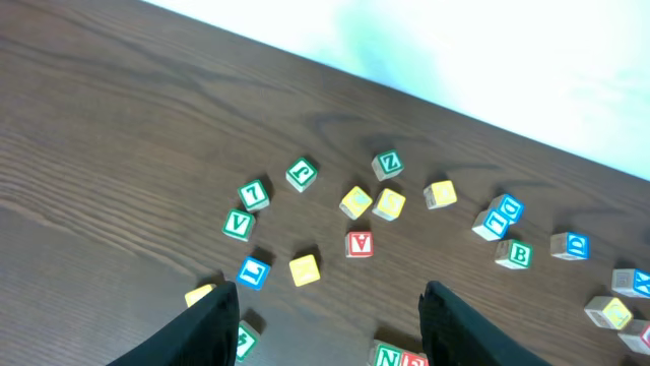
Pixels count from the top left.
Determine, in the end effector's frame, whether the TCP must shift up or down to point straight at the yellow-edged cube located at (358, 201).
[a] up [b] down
[b]
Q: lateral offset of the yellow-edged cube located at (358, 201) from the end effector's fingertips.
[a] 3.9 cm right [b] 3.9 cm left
[a]
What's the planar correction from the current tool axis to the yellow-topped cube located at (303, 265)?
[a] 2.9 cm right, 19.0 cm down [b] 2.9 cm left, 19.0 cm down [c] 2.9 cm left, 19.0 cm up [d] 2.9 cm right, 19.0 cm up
[b]
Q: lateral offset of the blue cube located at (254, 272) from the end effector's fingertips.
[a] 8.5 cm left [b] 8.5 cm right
[a]
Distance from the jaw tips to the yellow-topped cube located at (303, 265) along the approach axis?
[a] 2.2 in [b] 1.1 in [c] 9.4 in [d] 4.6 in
[c]
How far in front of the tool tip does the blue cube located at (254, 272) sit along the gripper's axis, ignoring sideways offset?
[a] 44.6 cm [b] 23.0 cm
[b]
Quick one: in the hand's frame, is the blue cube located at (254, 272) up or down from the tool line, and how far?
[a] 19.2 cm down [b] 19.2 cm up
[a]
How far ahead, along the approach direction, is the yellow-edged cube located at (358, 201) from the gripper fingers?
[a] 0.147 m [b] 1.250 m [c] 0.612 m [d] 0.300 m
[d]
